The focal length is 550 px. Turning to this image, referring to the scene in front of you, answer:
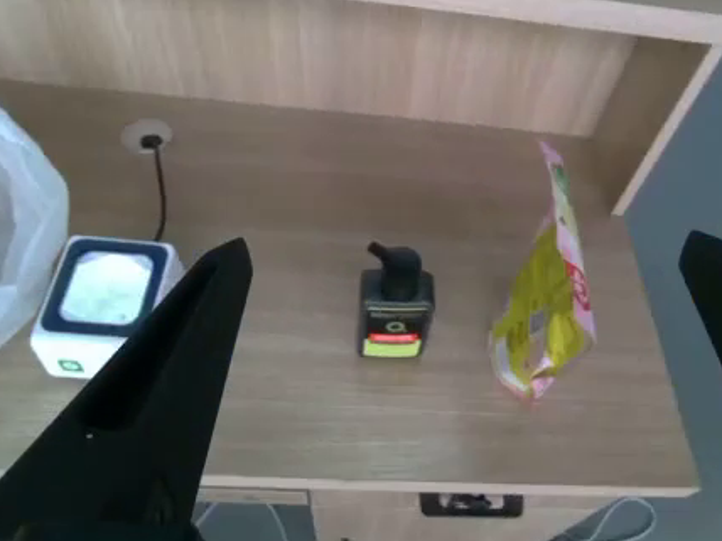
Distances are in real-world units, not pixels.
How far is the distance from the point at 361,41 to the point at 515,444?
48.8 centimetres

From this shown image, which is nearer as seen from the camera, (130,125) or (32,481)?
(32,481)

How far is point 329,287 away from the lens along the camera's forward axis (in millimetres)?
604

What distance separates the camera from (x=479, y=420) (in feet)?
1.740

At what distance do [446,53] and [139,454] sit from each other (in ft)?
2.211

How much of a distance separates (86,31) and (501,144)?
533 mm

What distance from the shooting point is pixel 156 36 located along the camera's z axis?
0.676m

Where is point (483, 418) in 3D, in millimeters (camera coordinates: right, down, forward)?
(121, 147, 532)

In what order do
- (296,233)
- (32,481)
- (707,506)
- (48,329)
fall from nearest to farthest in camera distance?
(32,481)
(48,329)
(296,233)
(707,506)

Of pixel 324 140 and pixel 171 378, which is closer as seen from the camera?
pixel 171 378

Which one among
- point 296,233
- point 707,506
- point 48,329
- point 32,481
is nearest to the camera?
point 32,481

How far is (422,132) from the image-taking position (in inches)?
30.09

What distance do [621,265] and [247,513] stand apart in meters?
0.847

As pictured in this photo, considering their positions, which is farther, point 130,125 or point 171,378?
point 130,125

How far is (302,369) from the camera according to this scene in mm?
546

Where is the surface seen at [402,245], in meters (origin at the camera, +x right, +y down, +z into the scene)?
(0.050, -0.030, 0.647)

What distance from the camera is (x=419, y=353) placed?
538 millimetres

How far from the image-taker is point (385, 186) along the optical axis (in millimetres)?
701

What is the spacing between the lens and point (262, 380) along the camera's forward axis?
536mm

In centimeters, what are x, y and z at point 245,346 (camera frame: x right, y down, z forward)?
(-11.2, 7.5, 55.4)

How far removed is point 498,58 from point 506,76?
3.2 centimetres

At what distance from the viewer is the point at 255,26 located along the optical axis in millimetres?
657

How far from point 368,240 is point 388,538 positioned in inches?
17.35
